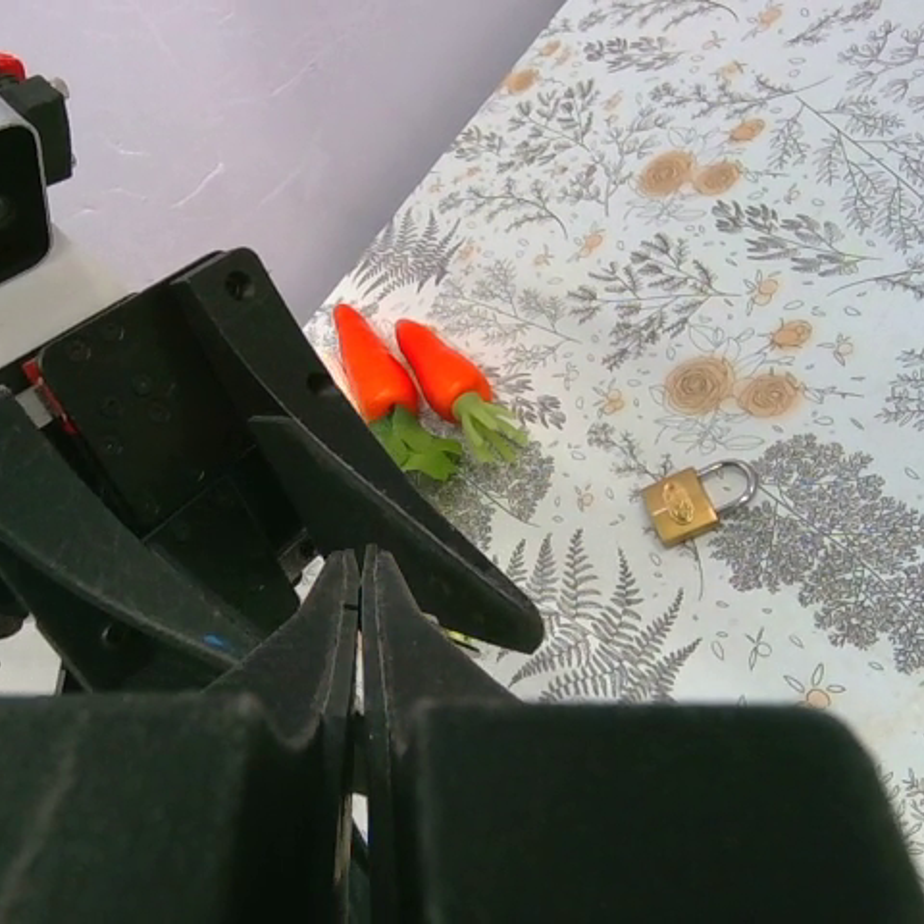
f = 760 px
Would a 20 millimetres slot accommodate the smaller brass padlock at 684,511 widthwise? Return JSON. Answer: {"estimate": false}
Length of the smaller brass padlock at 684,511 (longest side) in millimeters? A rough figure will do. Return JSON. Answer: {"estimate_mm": 57}
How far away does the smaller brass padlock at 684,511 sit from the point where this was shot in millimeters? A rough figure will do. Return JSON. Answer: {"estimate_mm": 406}
